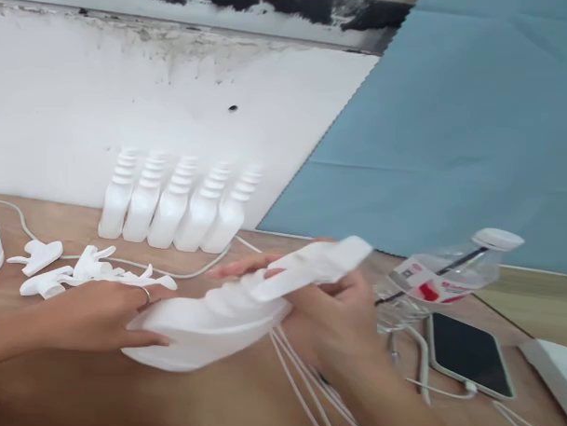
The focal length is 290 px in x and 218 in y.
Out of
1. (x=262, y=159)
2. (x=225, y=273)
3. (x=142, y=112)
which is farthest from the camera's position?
(x=262, y=159)

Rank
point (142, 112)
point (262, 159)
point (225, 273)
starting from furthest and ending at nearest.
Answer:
1. point (262, 159)
2. point (142, 112)
3. point (225, 273)

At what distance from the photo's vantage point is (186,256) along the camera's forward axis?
524 mm

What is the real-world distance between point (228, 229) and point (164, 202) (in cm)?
12.9

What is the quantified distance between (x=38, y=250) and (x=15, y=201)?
24.2cm

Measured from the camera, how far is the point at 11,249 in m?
0.334

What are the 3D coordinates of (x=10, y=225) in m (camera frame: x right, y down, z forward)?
(-0.446, 0.026, 0.386)

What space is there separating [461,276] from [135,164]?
1.460 feet

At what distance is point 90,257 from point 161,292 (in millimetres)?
202

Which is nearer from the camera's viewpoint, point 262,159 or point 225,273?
point 225,273

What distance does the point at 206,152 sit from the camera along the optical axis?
1.856 ft

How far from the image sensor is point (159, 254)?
0.496 meters

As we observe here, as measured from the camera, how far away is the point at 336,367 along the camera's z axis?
0.797 ft

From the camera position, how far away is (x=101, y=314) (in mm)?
207

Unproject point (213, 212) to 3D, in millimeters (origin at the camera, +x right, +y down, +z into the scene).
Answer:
(-103, -3, 523)

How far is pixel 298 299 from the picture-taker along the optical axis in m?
0.219

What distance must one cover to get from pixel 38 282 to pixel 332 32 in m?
0.638

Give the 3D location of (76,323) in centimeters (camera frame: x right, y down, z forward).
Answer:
(-15.0, 12.2, 19.5)

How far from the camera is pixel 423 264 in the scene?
19.62 inches

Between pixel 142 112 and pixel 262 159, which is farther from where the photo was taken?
pixel 262 159

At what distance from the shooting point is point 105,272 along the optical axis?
356 millimetres

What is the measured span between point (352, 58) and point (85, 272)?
0.554 meters
